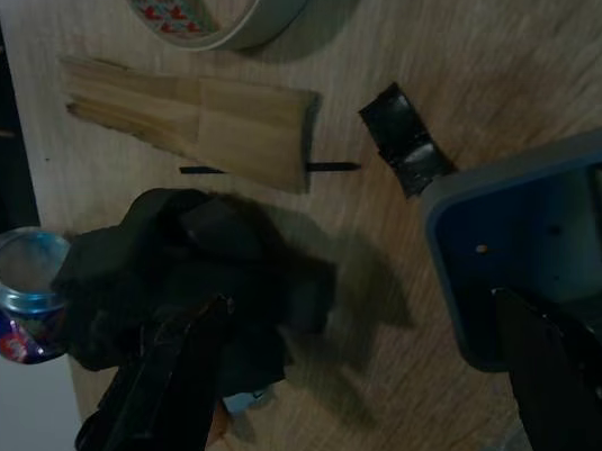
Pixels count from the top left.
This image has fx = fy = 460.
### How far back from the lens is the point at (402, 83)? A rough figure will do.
6in

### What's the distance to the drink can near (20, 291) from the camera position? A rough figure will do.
12in

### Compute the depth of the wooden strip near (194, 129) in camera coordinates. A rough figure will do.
8in

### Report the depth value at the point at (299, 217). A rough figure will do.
8in

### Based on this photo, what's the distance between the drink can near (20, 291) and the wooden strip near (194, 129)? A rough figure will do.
7in

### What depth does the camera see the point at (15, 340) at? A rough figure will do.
13in

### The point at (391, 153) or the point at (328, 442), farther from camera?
the point at (328, 442)

